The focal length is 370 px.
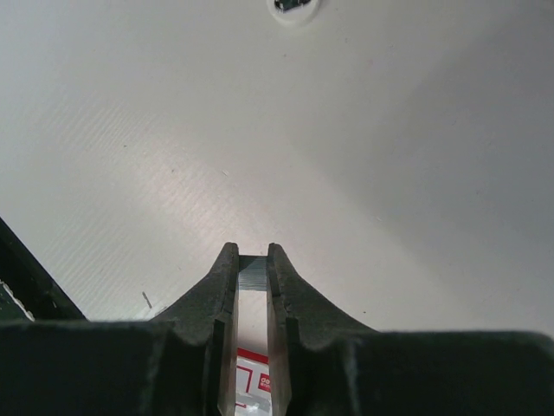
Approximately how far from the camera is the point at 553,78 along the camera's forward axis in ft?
0.566

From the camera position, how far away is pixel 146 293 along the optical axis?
0.824ft

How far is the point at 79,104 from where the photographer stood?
0.781 feet

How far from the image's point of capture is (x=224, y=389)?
7.3 centimetres

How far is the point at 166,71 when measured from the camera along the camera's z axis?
8.62 inches

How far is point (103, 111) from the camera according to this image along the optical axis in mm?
235

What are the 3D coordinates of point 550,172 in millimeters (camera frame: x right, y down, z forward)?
(128, -16, 179)

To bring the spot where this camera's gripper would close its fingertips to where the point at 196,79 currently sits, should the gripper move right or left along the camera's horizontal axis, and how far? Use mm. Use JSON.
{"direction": "left", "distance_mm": 38}

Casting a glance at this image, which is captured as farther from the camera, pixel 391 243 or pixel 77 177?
pixel 77 177

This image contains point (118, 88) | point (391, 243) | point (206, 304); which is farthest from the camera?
point (118, 88)

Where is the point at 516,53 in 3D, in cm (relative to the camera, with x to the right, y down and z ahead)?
(10.9, -7.1, 17.4)

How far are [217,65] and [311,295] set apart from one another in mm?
162

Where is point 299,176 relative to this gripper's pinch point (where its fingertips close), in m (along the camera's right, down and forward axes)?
(0.021, -0.035, 0.061)

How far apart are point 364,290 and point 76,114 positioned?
214mm

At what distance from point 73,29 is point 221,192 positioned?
14.2cm

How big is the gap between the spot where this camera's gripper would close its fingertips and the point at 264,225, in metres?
0.072

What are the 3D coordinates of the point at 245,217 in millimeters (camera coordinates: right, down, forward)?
(-19, 6, 223)

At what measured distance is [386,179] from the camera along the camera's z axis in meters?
0.199

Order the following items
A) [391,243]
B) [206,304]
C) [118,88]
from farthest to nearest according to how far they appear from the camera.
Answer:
[118,88] > [391,243] > [206,304]

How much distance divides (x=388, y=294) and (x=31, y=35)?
27.9 centimetres

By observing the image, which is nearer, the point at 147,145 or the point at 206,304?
the point at 206,304

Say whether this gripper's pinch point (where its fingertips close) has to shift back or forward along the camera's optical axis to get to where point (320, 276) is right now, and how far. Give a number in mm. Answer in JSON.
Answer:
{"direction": "forward", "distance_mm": 69}

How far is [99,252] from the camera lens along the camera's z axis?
0.255m

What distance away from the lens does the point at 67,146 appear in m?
0.246

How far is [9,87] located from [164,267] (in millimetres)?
167

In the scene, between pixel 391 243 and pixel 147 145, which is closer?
pixel 391 243

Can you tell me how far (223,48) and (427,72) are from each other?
10.9 cm
